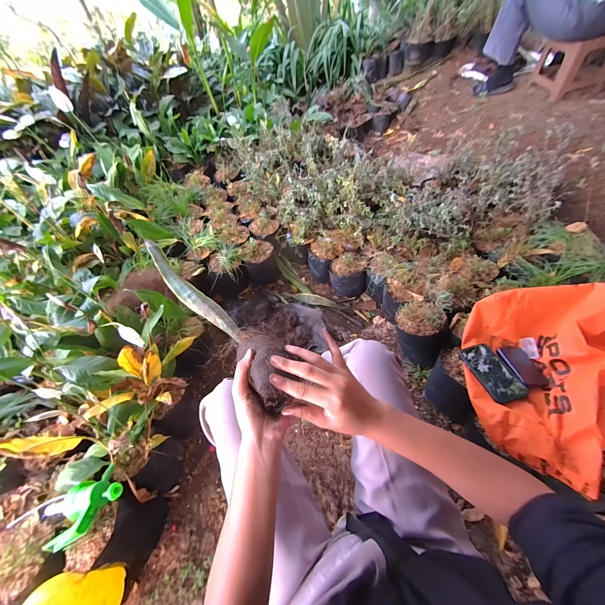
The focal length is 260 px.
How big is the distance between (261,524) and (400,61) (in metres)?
2.75

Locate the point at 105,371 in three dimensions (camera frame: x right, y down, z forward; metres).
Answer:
(-0.537, 0.189, 0.719)

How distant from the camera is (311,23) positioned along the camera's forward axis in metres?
1.90

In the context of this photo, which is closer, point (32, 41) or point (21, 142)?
point (21, 142)

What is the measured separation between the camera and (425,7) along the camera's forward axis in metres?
1.81

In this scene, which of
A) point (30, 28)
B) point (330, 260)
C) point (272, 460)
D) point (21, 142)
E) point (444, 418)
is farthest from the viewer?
point (30, 28)

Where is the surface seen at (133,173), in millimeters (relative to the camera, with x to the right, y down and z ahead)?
(-936, -713, 1465)

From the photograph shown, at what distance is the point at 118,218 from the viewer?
1128 mm

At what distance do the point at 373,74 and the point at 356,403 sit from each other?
2405 millimetres

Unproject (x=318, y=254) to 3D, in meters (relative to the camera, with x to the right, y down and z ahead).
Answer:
(0.067, -0.207, 1.130)

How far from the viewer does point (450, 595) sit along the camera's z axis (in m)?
0.23

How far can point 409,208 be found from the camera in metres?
1.10

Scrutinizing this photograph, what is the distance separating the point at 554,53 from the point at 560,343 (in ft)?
6.57

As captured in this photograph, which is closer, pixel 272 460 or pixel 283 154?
pixel 272 460

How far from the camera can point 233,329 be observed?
414mm

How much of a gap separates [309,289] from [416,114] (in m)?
1.59

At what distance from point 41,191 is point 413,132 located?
7.082ft

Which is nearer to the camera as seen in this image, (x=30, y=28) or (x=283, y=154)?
(x=283, y=154)

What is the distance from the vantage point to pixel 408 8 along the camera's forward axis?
1.90 m

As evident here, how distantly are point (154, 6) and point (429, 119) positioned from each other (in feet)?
5.62

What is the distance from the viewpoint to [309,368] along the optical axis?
1.020ft

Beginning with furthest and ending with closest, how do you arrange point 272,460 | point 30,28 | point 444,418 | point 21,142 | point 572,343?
point 30,28
point 21,142
point 444,418
point 572,343
point 272,460

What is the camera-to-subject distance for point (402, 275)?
3.020ft
